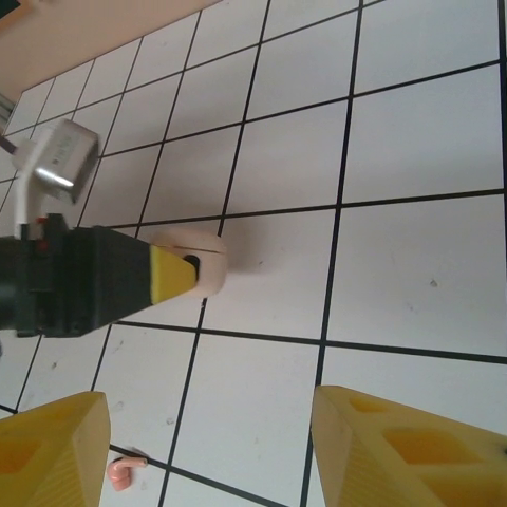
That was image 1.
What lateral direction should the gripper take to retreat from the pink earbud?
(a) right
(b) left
(a) right
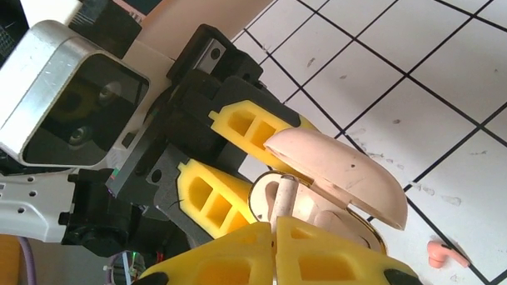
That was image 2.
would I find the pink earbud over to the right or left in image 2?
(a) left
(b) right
(b) right
